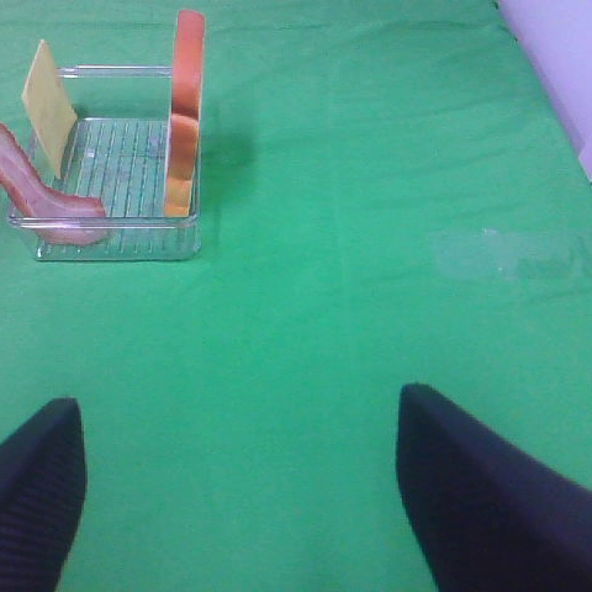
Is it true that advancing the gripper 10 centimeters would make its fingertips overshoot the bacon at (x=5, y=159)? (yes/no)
No.
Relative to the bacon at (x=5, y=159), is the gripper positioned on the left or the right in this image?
Right.
